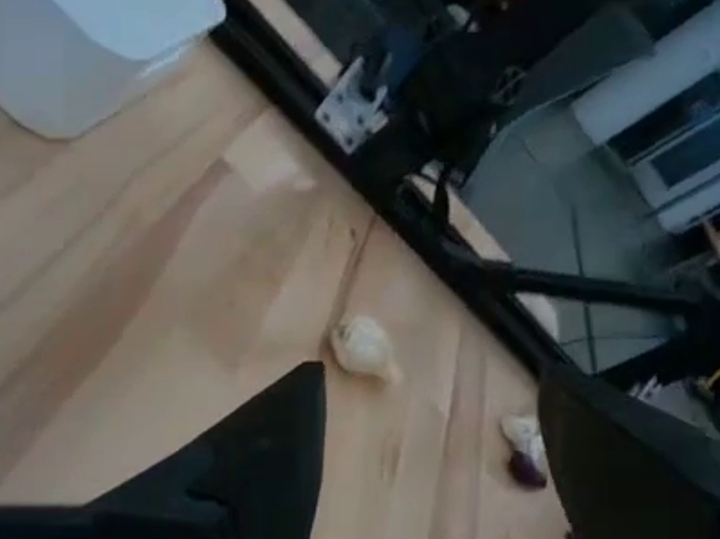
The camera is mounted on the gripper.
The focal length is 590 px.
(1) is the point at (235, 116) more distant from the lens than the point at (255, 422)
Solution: Yes.
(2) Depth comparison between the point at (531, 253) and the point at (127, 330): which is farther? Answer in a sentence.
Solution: In terms of distance to the camera, between the point at (531, 253) and the point at (127, 330) the larger belongs to the point at (531, 253).
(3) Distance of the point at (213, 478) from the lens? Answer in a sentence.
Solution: The distance between the lens and the point at (213, 478) is 6.3 cm.
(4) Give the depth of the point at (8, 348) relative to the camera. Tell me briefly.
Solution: The point at (8, 348) sits 26.5 cm from the camera.
